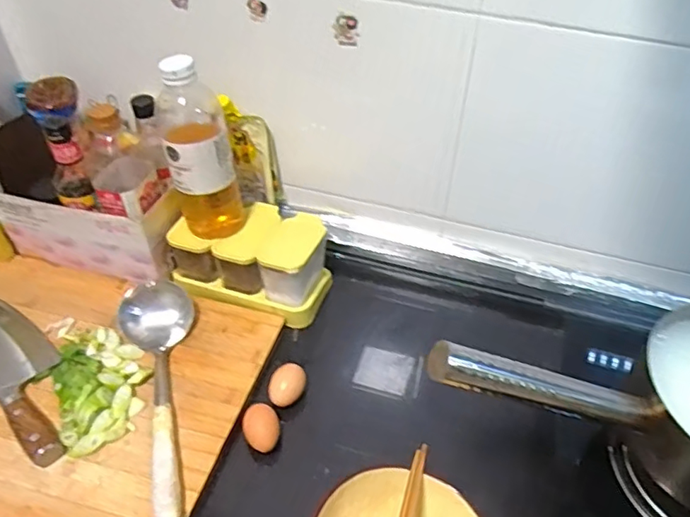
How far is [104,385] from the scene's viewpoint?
675 millimetres

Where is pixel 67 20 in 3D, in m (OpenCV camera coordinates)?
(-0.420, -0.361, 0.867)

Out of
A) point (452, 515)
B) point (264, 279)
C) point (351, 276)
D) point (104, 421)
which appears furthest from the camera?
point (351, 276)

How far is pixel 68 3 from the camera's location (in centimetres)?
85.9

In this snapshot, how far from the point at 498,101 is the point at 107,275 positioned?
58.8cm

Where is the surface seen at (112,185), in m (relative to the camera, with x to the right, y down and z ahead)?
(-0.314, -0.099, 0.772)

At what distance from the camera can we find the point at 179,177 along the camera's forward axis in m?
0.694

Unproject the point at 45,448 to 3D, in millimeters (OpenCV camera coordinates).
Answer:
(-318, 203, 609)

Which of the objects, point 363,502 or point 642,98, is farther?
point 642,98

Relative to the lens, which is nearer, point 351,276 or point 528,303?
point 528,303

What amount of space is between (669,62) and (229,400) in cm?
67.1

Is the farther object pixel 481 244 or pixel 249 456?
pixel 481 244

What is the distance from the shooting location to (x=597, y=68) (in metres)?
0.676

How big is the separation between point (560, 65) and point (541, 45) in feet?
0.129

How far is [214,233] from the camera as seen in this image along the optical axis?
0.769 m

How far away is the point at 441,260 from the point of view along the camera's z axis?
2.649 ft

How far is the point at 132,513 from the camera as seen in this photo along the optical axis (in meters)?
0.595

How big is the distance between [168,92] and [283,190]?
0.235m

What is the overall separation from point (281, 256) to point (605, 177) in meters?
0.456

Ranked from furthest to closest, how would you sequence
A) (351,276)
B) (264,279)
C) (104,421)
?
(351,276) > (264,279) > (104,421)

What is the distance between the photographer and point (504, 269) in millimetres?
794

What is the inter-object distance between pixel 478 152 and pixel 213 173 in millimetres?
345

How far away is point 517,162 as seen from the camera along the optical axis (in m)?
0.753
